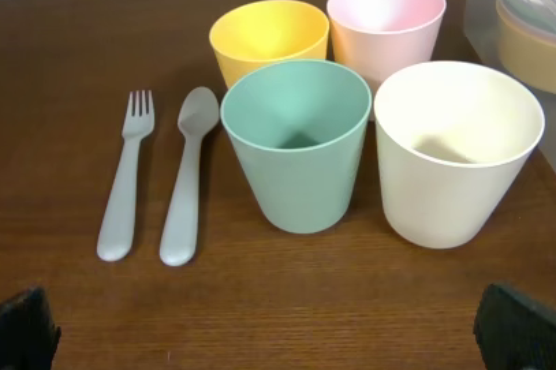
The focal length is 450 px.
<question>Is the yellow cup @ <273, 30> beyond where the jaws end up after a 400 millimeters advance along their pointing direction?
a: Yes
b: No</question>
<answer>b</answer>
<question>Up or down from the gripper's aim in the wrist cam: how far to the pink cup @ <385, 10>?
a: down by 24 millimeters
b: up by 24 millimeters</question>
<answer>b</answer>
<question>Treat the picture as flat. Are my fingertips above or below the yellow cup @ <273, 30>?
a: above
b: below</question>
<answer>b</answer>
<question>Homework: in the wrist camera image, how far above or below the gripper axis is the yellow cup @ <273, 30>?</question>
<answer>up by 10 millimeters</answer>
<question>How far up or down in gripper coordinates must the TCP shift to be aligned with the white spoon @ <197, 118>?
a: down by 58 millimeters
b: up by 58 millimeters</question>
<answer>a</answer>
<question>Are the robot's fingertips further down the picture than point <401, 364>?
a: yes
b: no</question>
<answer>b</answer>
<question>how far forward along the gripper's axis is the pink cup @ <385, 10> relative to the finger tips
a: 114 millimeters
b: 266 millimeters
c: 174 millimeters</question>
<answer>b</answer>
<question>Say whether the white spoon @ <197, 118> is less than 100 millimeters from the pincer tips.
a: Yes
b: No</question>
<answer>b</answer>
